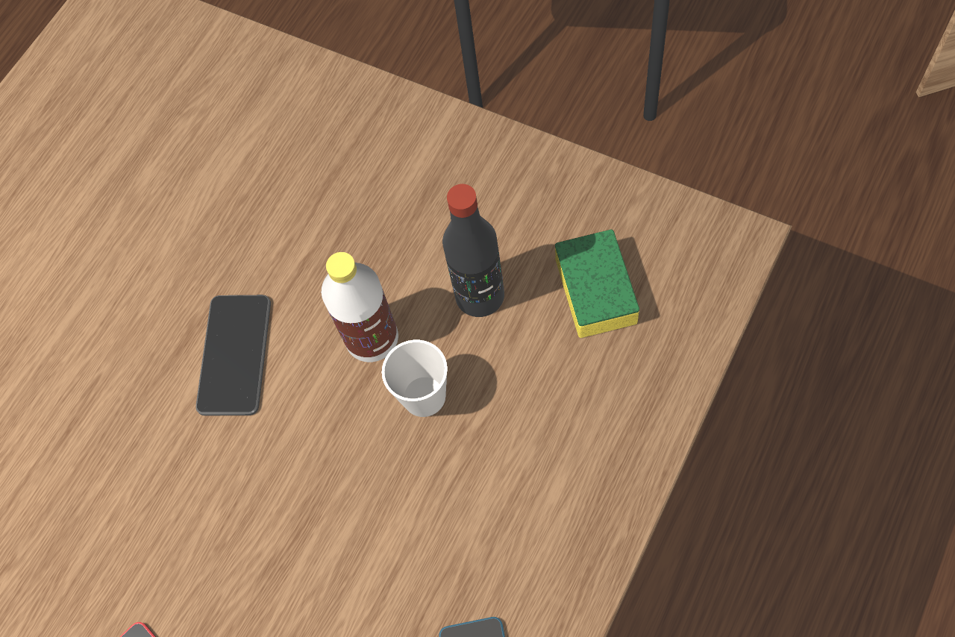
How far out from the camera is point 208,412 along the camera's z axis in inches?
49.74

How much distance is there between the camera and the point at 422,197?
4.494ft

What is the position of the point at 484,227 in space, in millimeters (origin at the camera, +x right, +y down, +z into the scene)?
(8, -97, 1151)

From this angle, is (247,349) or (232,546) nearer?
(232,546)

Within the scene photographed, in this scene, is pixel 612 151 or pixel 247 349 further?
pixel 612 151

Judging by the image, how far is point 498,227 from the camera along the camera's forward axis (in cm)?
134.2

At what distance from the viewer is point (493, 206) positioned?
135.5 cm

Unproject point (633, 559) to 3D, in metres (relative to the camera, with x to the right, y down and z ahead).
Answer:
(0.167, 0.259, 1.160)

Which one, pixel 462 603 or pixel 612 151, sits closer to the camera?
pixel 462 603

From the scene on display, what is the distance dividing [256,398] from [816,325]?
4.106ft

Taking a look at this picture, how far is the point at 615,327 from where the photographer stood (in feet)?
4.148

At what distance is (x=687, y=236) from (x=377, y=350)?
40.2 cm

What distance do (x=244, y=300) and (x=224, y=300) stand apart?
0.024m

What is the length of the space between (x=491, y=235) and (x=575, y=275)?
0.472 ft

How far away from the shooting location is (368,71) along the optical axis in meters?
1.459

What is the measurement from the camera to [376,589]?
46.05 inches

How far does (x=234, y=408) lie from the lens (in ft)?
4.142

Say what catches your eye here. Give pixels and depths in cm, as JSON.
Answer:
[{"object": "bottle", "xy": [472, 255], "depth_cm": 116.0}, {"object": "phone", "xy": [233, 355], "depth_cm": 129.1}]
